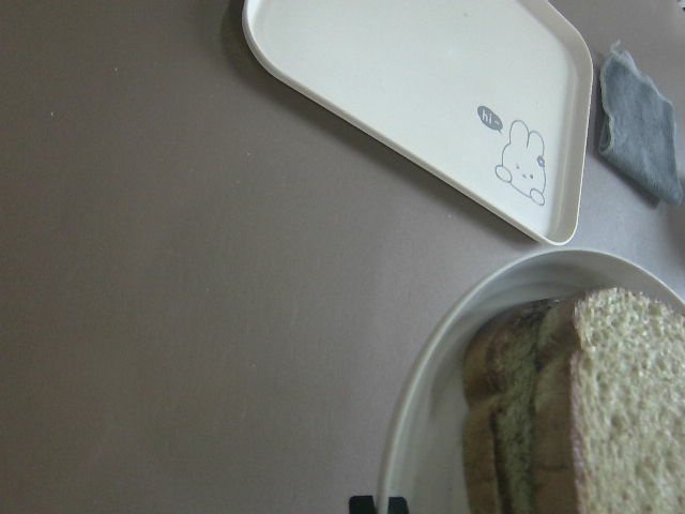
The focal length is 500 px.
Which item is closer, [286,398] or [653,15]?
[286,398]

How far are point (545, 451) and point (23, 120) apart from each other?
0.825 ft

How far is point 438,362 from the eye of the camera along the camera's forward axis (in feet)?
0.635

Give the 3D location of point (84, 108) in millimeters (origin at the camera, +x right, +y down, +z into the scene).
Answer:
(-125, -73, 240)

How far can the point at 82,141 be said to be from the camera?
0.237 meters

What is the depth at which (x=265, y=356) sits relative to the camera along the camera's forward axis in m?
0.270

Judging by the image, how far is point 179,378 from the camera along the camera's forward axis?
244 millimetres

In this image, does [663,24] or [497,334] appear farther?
[663,24]

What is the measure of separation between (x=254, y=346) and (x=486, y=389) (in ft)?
0.437

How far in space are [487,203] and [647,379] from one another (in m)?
0.214

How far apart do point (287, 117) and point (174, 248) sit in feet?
0.347

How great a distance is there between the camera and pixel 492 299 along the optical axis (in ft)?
0.676

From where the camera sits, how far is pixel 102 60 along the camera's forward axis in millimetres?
247

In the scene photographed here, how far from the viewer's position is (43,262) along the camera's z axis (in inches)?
8.72

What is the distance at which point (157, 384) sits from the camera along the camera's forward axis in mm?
239

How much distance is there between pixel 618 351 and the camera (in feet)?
0.556

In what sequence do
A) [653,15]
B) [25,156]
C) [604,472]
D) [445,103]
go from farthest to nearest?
[653,15], [445,103], [25,156], [604,472]

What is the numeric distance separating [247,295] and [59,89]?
13.4cm

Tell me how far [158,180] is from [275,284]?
82 mm

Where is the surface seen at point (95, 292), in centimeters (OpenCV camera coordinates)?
(-11.5, 1.5, 23.1)

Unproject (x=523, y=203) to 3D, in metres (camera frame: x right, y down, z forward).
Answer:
(0.147, -0.045, 0.405)

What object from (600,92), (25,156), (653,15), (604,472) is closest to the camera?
(604,472)

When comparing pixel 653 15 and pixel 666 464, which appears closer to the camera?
pixel 666 464
